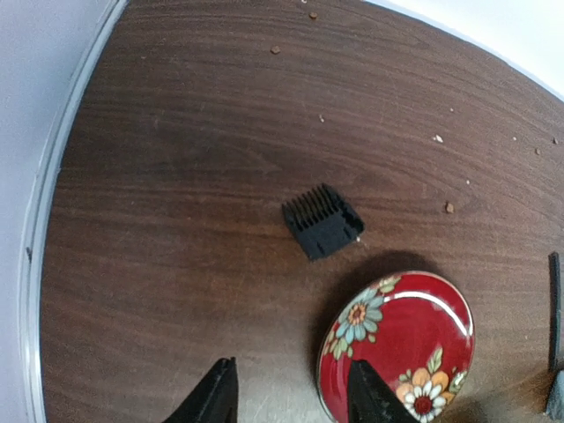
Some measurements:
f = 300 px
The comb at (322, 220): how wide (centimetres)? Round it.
5 cm

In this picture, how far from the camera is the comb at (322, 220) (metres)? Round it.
0.23 m

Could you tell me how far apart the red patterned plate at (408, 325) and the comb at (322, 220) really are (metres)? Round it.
0.12 m

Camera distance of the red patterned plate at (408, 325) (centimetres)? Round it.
24 cm

